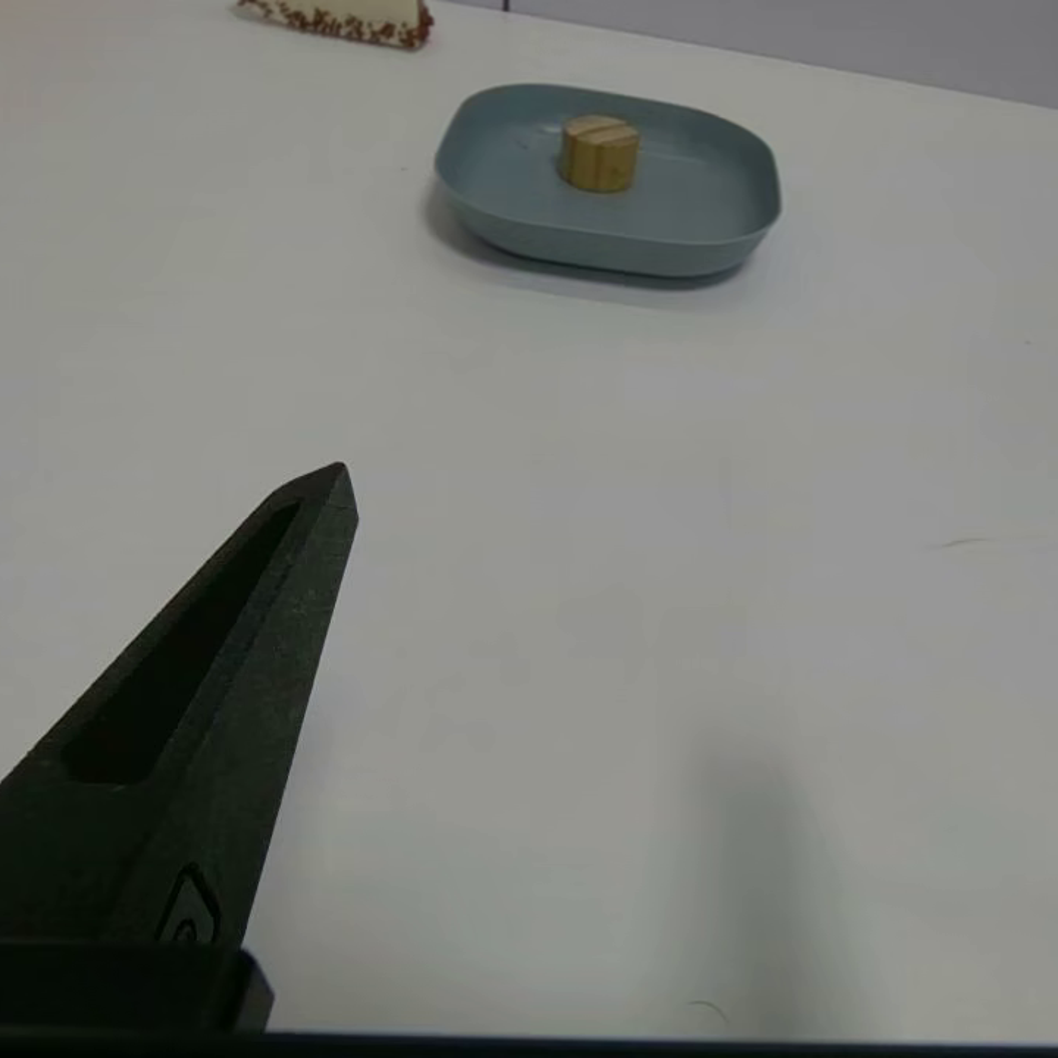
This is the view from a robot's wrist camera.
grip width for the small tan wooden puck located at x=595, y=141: 3.1 cm
